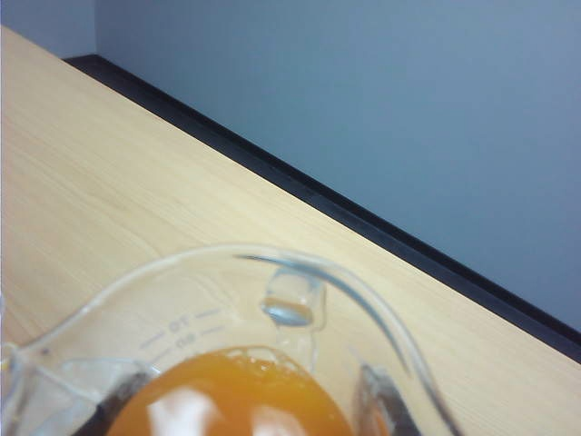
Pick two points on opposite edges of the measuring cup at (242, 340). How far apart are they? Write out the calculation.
Real span ≈ 35.4 cm
Opposite edges: (34, 340), (412, 340)
Span in the image = 412 - 34 = 378 px
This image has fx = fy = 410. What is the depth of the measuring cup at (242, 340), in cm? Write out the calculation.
Distance from the camera = focal length * real span / span in the image = 410 * 35.4 / 378 = 38.4 cm
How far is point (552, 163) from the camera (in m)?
1.409
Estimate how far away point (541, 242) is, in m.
1.573
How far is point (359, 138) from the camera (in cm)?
167.0
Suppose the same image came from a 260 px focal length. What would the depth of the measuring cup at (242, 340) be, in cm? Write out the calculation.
Distance from the camera = focal length * real span / span in the image = 260 * 35.4 / 378 = 24.3 cm
